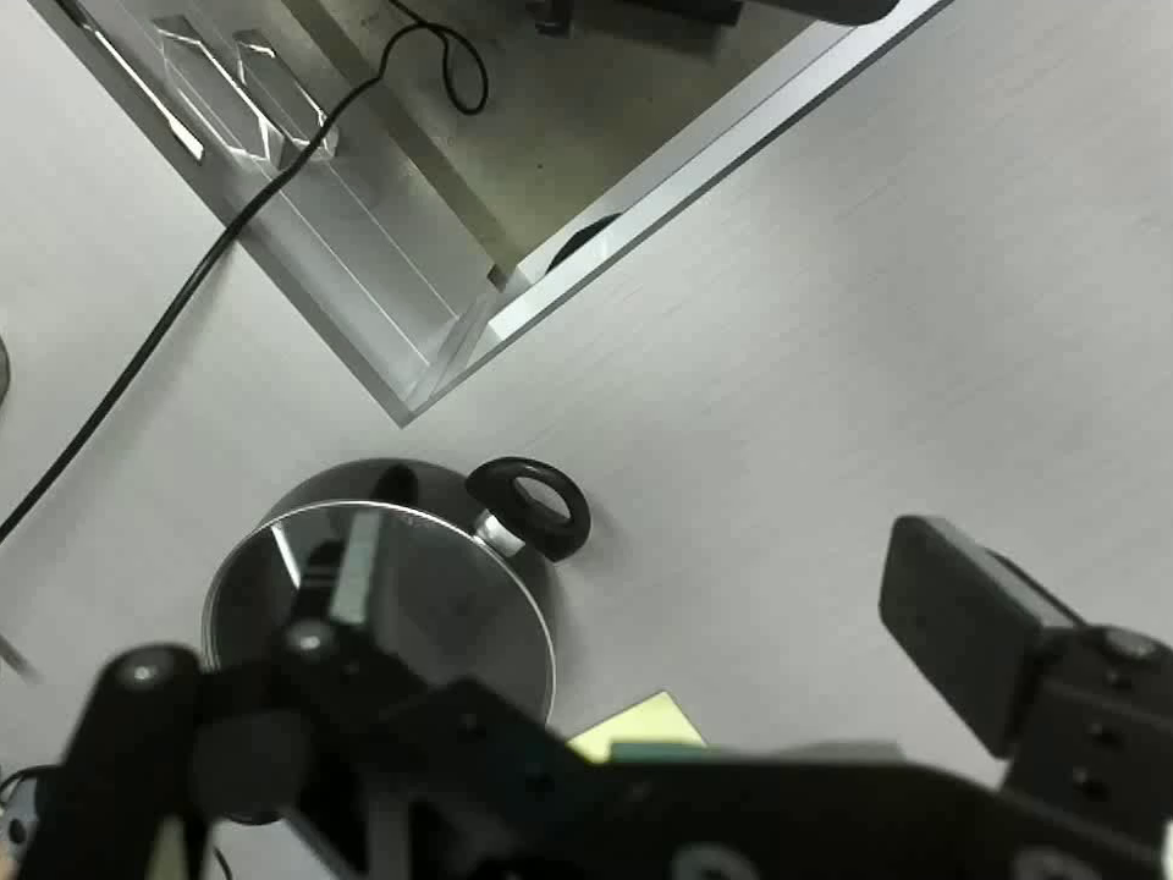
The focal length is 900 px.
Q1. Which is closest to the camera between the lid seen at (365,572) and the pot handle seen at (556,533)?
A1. Looking at the lid seen at (365,572) and the pot handle seen at (556,533), the camera sits closer to the lid.

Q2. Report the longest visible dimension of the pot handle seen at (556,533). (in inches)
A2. Judging from the image, the pot handle seen at (556,533) is about 3.1 in long.

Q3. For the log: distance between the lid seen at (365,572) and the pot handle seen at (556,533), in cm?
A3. The pot handle seen at (556,533) lies at a distance from the lid seen at (365,572) of about 43.4 cm.

